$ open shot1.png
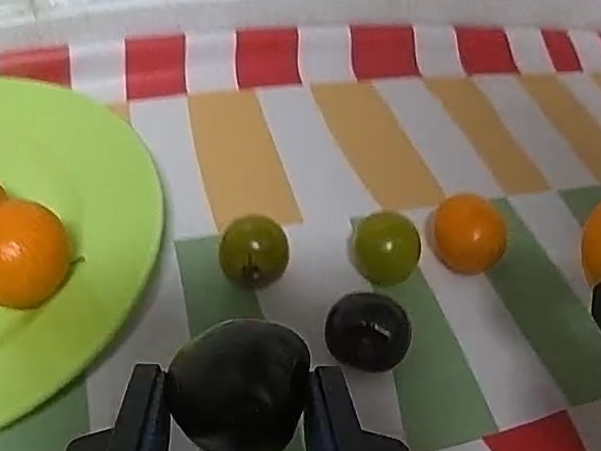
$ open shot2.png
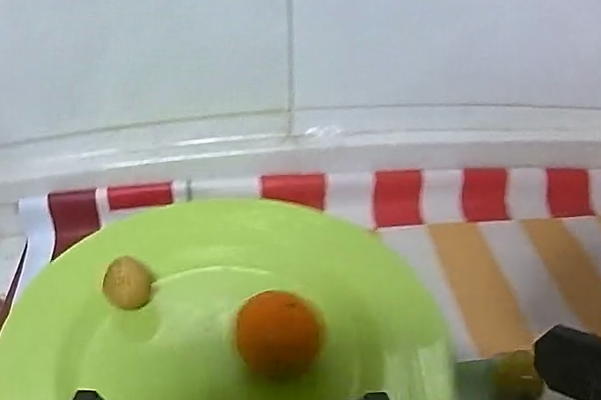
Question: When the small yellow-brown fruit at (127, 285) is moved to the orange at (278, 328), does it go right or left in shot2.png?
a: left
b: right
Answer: b

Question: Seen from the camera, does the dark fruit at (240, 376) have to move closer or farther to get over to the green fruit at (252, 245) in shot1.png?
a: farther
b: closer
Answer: a

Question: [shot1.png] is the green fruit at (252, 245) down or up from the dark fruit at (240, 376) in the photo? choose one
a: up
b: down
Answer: a

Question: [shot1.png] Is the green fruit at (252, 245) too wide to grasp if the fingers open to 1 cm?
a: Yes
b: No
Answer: a

